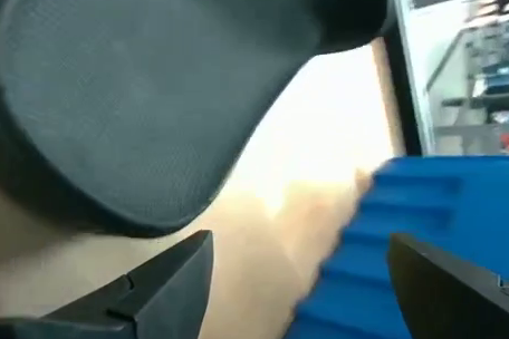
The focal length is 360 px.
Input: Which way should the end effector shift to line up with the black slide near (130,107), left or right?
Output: Easy: left.
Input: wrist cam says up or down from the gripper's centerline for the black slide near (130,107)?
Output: That's a move up.
